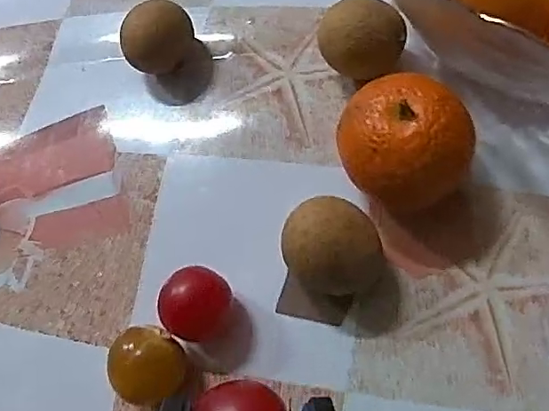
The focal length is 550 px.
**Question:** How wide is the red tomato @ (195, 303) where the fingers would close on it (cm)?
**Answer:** 2.0cm

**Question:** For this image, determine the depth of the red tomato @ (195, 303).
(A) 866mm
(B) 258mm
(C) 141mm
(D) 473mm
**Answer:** C

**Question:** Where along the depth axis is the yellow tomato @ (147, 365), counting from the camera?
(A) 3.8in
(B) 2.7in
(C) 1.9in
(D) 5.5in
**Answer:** D

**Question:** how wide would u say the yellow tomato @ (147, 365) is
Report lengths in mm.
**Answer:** 21mm

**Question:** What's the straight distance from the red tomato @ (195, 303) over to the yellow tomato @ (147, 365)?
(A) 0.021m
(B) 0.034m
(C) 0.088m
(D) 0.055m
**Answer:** A

